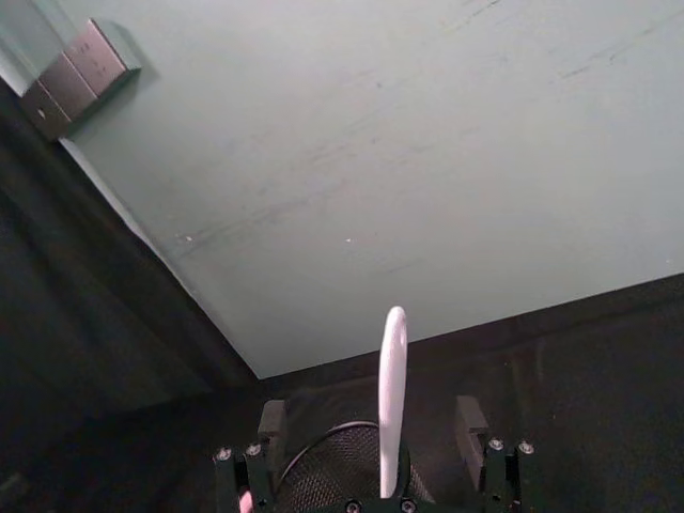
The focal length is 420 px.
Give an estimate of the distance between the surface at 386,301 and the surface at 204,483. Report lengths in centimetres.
A string stretched from the surface at 386,301 to the surface at 204,483 would measure 47.6cm.
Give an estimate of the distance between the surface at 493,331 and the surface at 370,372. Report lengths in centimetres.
A string stretched from the surface at 493,331 to the surface at 370,372 would measure 14.1cm.
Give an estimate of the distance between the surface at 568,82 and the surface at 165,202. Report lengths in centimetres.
A string stretched from the surface at 568,82 to the surface at 165,202 would measure 74.7cm.
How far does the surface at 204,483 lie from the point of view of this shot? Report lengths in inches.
From the lens, the surface at 204,483 is about 18.2in away.
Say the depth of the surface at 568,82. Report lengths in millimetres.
Looking through the camera, the surface at 568,82 is about 573mm away.
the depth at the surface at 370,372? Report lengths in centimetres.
In this image, the depth of the surface at 370,372 is roughly 47.1cm.
